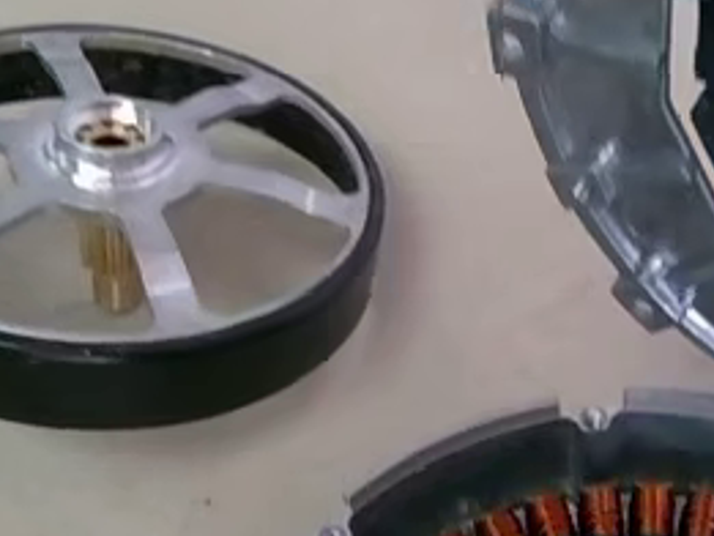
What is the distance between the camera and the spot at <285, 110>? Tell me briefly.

The estimated depth of the spot at <285, 110> from the camera is 187 millimetres.

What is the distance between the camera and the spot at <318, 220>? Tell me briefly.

The estimated depth of the spot at <318, 220> from the camera is 183 millimetres.

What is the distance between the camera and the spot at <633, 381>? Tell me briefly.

The estimated depth of the spot at <633, 381> from the camera is 159 millimetres.

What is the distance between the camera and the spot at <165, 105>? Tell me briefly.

The estimated depth of the spot at <165, 105> from the camera is 191 millimetres.

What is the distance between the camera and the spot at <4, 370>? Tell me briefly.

The estimated depth of the spot at <4, 370> from the camera is 139 millimetres.

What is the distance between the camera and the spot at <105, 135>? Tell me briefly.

The estimated depth of the spot at <105, 135> from the camera is 168 millimetres.

